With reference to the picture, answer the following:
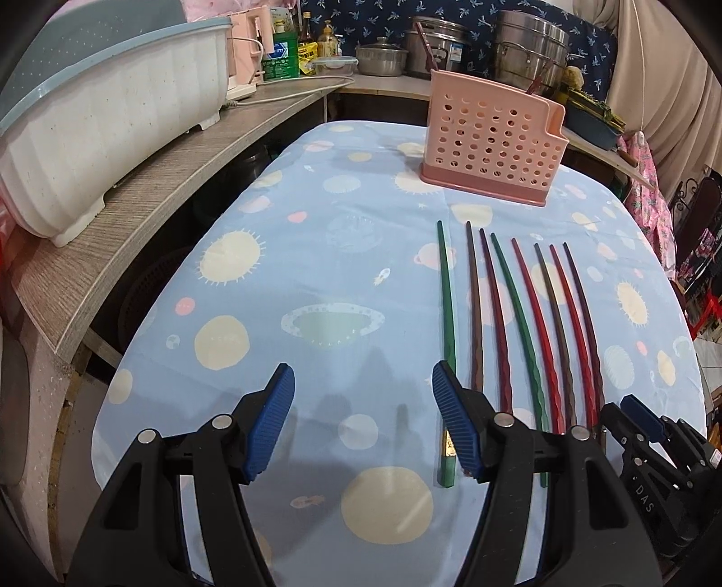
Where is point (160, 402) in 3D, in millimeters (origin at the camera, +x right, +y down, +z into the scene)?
(-150, 82, 154)

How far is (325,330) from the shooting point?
0.649 feet

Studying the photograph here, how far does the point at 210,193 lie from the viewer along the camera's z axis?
54.6 cm

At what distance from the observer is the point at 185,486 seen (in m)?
0.119

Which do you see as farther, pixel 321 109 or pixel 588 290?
pixel 321 109

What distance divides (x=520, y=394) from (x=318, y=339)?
15.2cm

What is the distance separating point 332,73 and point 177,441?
3.192 feet

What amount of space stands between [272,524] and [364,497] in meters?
0.058

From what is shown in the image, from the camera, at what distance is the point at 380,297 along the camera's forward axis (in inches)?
8.53

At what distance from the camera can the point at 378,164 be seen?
0.354 metres

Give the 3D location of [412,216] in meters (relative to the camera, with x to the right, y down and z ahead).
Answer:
(0.053, -0.081, 0.280)

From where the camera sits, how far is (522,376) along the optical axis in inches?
6.81

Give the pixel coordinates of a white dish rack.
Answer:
(103,127)

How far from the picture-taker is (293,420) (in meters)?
0.158

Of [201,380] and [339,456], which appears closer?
[339,456]

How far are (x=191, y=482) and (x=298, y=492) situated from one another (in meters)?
0.074

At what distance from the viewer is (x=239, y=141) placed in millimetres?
283

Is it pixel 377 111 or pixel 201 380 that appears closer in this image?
pixel 201 380
